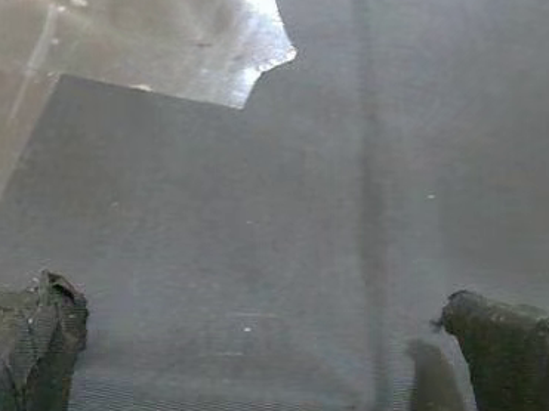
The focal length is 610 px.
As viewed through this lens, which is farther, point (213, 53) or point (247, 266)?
point (213, 53)

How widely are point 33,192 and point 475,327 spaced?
0.312 feet

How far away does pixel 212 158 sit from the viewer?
0.15m

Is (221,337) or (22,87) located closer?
(221,337)

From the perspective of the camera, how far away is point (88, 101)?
153mm

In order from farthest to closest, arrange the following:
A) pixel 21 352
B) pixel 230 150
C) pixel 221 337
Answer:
pixel 230 150 > pixel 221 337 > pixel 21 352

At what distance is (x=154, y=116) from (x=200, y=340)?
0.06 m

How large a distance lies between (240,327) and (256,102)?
0.07m

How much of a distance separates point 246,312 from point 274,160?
0.04m

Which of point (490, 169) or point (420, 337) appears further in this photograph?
point (490, 169)

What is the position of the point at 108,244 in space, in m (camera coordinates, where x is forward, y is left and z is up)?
(0.127, 0.035, -0.008)

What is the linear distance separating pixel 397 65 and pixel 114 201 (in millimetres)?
96

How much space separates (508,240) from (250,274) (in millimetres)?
64

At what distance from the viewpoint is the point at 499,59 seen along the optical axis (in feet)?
0.64

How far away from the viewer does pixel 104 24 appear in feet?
0.57

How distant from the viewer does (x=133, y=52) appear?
0.17 meters

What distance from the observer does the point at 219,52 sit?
0.17 m

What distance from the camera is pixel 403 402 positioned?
0.11m

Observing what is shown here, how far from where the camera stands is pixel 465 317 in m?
0.10

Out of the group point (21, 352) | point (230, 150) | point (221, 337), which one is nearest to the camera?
point (21, 352)

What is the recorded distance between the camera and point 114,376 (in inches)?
4.18

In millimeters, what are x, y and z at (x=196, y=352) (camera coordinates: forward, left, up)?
(113, 15, -28)

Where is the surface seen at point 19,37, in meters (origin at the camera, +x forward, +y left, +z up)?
(0.164, 0.070, 0.046)
